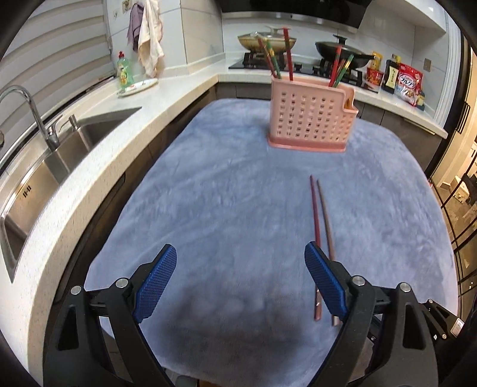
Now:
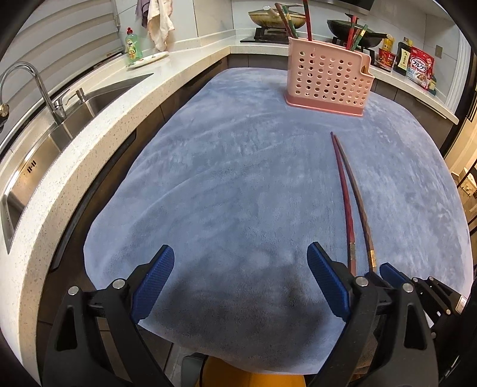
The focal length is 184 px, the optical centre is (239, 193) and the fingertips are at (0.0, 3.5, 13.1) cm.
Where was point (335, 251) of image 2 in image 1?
[303, 297]
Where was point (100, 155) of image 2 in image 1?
[93, 200]
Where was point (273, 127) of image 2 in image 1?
[253, 174]
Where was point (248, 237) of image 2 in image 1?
[224, 286]
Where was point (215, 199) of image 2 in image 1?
[196, 252]
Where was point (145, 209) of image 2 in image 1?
[137, 257]
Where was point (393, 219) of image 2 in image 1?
[366, 261]
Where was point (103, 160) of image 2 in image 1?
[95, 204]
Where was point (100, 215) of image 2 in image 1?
[96, 258]
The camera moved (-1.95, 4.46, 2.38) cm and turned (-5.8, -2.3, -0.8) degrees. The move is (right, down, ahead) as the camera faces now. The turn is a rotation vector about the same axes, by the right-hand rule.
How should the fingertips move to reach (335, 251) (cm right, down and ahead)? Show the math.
In image 1: (303, 297)
Lens distortion: too large to triangulate
Estimated depth ≈ 16.8 cm
Right of the camera ≈ 10.2 cm
Down from the camera ≈ 6.1 cm
From the fingertips = (right, down, depth) − fingertips = (10.2, 6.1, 16.8) − (0.0, 3.5, 13.1) = (10.2, 2.6, 3.7) cm
Would the fingertips close on that exact spot? no
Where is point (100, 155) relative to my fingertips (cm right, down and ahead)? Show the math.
In image 1: (93, 200)
Lens distortion: too large to triangulate
Estimated depth ≈ 22.4 cm
Right of the camera ≈ -21.7 cm
Down from the camera ≈ -6.0 cm
From the fingertips = (right, down, depth) − fingertips = (-21.7, -6.0, 22.4) − (0.0, 3.5, 13.1) = (-21.7, -9.5, 9.3) cm
Would the fingertips close on that exact spot? no
